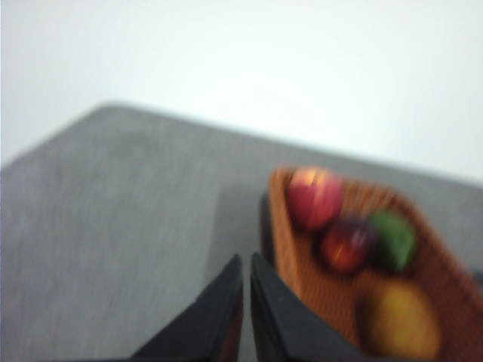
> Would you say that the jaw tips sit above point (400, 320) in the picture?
Yes.
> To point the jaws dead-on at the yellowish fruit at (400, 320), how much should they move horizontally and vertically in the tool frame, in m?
0.123 m to the right, 0.132 m down.
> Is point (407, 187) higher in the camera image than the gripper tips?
Yes.
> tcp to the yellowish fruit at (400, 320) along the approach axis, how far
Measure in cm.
11.6 cm.
